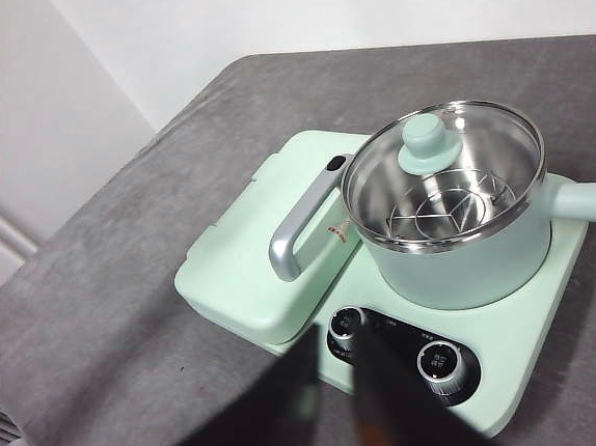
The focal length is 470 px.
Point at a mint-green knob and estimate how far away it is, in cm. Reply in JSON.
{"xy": [432, 147], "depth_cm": 33.8}
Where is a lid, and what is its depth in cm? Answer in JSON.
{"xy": [464, 176], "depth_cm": 41.2}
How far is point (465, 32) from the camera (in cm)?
73.8
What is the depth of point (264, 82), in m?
0.934
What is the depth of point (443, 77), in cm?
70.6
